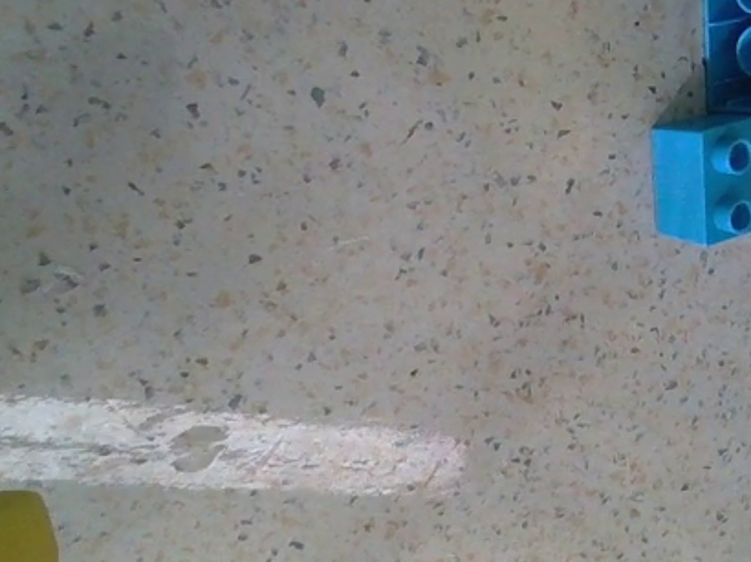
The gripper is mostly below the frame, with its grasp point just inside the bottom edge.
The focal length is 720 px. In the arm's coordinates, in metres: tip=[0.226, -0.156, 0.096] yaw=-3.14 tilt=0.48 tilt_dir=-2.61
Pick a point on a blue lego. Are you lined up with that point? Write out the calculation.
Blue lego: pixel (733, 174)
Going straight down, the gripper lands at: (259, 341)
Error right in the image ≈ 0.122 m
Error up in the image ≈ 0.037 m
Image right, in the arm's axes = (cos(yaw), sin(yaw)) = (cos(-3.14), sin(-3.14)) = (-1.000, -0.002)
Image up, in the arm's axes = (-sin(yaw), cos(yaw)) = (0.002, -1.000)
Move = error right · image right + error up · image up = 0.122 · (-1.000, -0.002) + 0.037 · (0.002, -1.000) = (-0.122, -0.037) m
Goal = tip + move = (0.226, -0.156) + (-0.122, -0.037) = (0.104, -0.193) m
Distance to move = √((-0.122)² + (-0.037)²) = 0.127 m
Lined up (within 0.02 m)? 0.127 ≥ 0.02, so no
